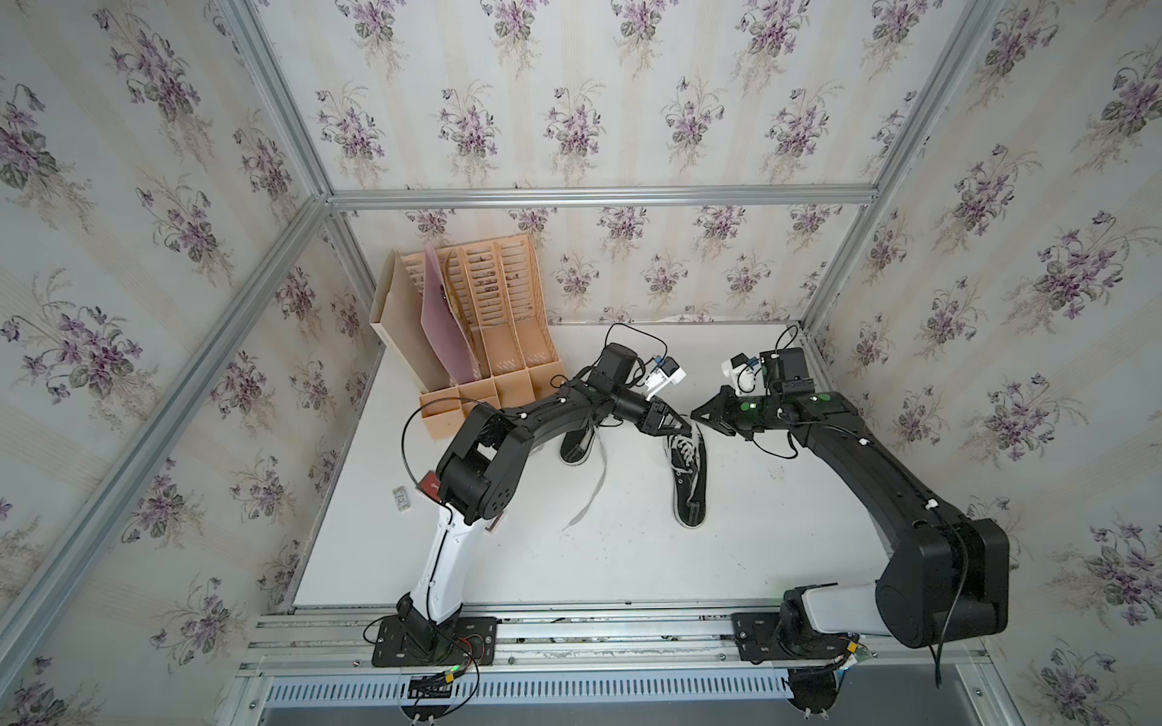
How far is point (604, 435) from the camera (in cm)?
100.5
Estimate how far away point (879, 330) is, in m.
1.008
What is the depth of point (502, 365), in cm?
114.6
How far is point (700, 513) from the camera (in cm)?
85.2
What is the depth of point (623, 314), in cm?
125.9
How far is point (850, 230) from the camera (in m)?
1.043
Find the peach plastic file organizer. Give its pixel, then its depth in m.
(494, 285), 1.115 m
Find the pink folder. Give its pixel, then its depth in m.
(450, 340), 1.009 m
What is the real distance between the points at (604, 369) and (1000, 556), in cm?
54.4
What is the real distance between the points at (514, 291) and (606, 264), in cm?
25.1
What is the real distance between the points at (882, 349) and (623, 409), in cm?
63.9
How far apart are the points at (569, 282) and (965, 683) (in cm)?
108.7
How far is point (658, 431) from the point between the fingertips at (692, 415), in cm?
7.6
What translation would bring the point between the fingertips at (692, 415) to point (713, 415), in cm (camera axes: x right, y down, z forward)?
1.2, -1.1, -9.6
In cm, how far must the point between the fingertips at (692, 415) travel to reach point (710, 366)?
9.9
